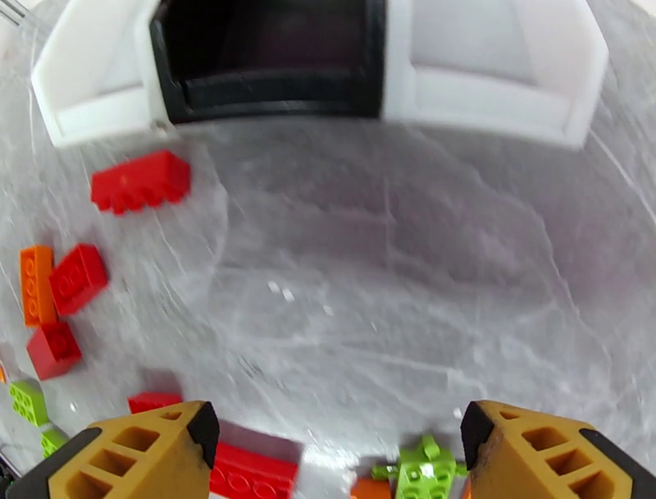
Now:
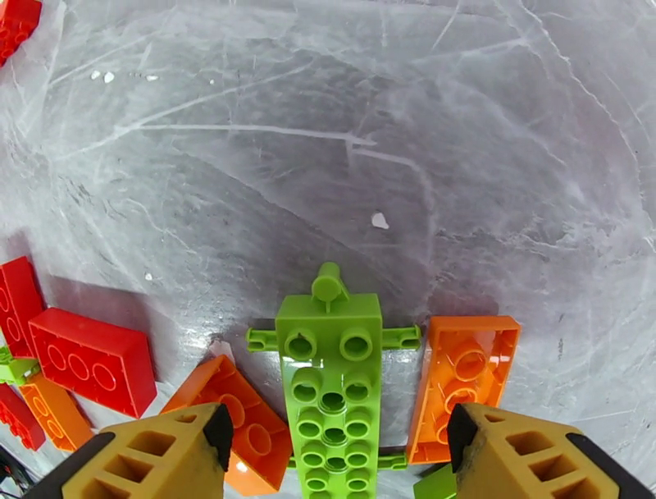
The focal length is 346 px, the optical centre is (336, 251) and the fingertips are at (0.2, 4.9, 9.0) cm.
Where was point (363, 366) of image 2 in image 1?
[442, 485]
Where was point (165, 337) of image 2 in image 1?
[311, 468]
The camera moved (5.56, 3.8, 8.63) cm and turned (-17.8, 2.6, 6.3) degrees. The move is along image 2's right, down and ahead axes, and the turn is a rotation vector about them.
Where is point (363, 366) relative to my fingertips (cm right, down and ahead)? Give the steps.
Same point in image 1: (442, 485)
Lens distortion: too large to triangulate
Estimated depth: about 9.8 cm
Right of the camera = (x - centre x) * depth / focal length = (363 - 336) * 9.8 / 346 = 0.8 cm
Down from the camera = (y - centre y) * depth / focal length = (366 - 251) * 9.8 / 346 = 3.3 cm
From the fingertips = (right, down, depth) - fingertips = (0.8, 3.3, 9.8) - (0.2, 4.9, 9.0) = (0.6, -1.6, 0.8) cm
Between the fingers? maybe
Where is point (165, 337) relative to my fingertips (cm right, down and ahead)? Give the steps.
Same point in image 1: (311, 468)
Lens distortion: too large to triangulate
Estimated depth: about 12.4 cm
Right of the camera: about -7.0 cm
Down from the camera: about 3.5 cm
From the fingertips = (right, down, depth) - fingertips = (-7.0, 3.5, 12.4) - (0.2, 4.9, 9.0) = (-7.2, -1.4, 3.4) cm
Between the fingers? no
